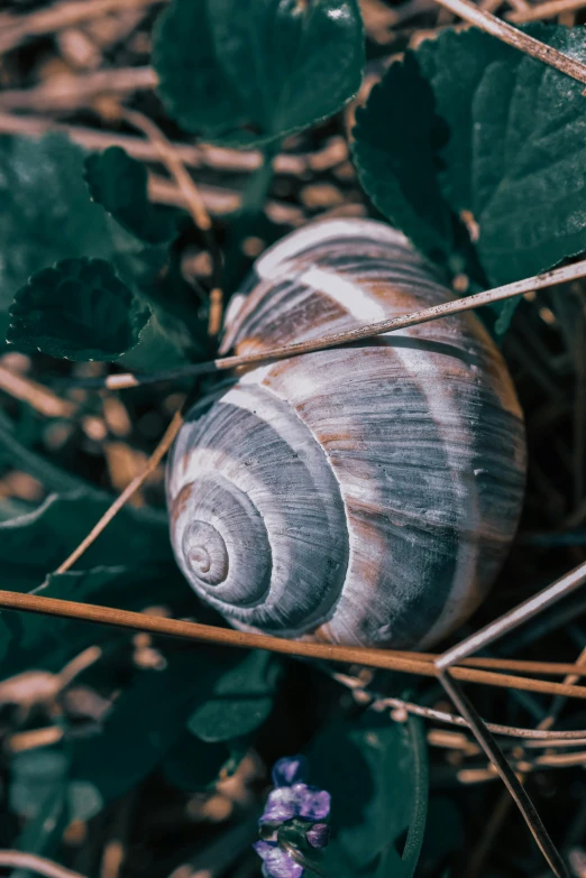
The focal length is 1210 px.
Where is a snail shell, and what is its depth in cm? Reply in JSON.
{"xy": [349, 452], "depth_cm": 9.7}
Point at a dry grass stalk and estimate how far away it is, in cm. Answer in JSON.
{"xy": [126, 492], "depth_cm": 11.0}
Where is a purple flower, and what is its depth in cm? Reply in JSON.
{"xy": [296, 804], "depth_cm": 10.0}
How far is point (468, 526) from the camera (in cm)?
9.8
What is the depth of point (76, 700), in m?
0.125
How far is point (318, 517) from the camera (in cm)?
9.7
